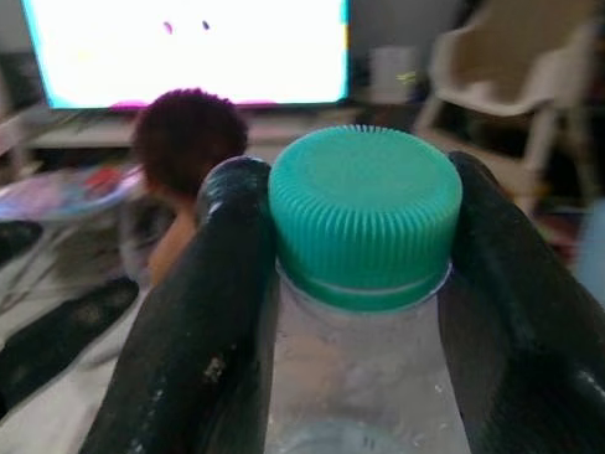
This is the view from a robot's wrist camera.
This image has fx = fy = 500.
the teal ribbed cap_width - 1 in
the teal ribbed cap depth from viewpoint - 3 in
